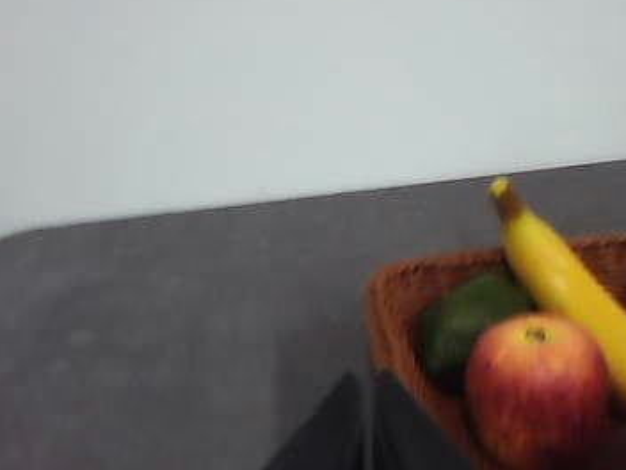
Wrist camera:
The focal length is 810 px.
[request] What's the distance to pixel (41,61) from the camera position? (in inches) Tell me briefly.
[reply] It's 28.2 in away.
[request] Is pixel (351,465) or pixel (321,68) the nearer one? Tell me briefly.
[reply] Pixel (351,465), it seems.
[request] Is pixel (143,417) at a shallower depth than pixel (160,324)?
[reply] yes
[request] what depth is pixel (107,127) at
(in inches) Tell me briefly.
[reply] 29.4 in or so.
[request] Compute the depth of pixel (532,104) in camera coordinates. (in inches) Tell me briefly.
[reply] About 29.9 in.
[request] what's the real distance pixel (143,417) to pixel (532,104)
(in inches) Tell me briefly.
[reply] Estimated: 18.5 in.
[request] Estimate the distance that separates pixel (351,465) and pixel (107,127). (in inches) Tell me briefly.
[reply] It comes to 27.0 in.
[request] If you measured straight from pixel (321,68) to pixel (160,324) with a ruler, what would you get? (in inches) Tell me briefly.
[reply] Somewhere around 11.1 in.
